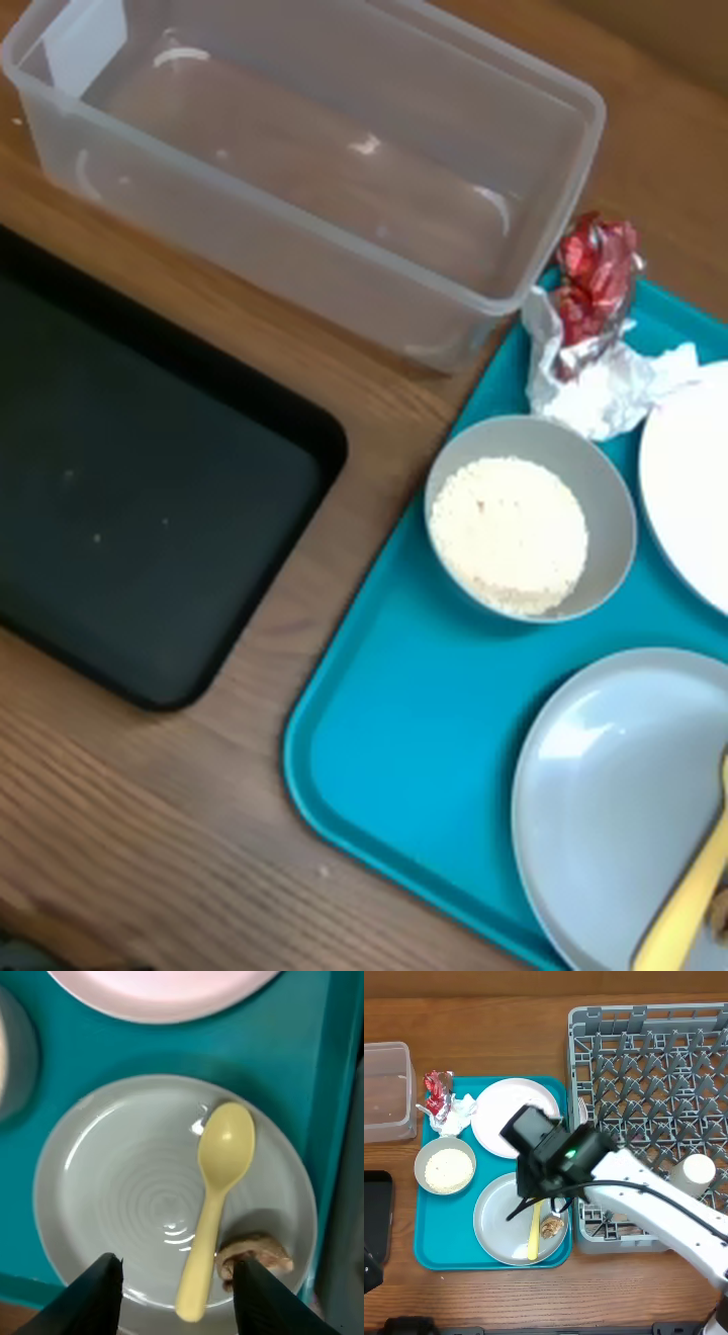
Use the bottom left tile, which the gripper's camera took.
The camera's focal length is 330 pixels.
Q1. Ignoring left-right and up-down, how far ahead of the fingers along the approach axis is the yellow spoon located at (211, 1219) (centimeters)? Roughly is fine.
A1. Close to 11 cm.

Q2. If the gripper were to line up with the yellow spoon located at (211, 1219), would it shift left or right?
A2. Right, I think.

